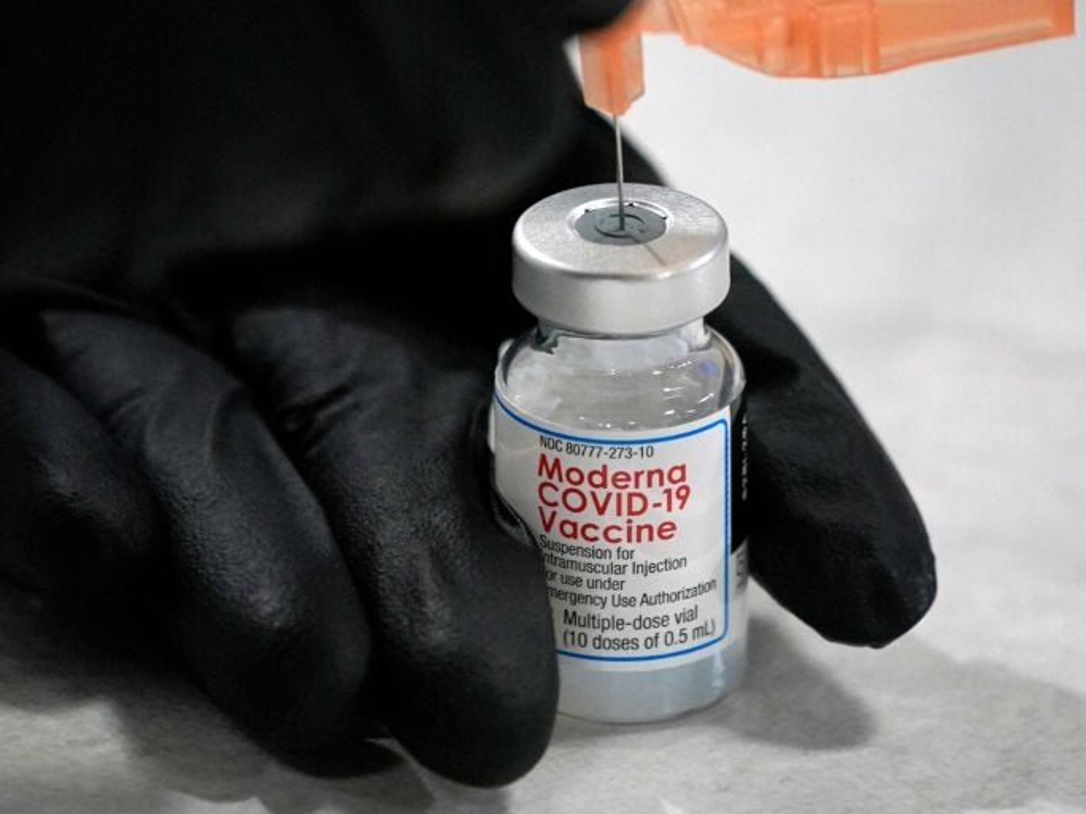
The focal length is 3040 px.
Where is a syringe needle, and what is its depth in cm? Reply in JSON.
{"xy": [620, 176], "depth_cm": 29.3}
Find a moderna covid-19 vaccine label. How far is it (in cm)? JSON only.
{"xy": [629, 533], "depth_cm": 28.9}
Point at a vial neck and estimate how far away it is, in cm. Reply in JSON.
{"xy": [624, 346], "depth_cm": 29.0}
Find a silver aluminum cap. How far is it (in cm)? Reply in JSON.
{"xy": [620, 259], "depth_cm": 28.3}
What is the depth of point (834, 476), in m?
0.296
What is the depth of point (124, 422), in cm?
29.8
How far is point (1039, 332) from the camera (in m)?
0.371
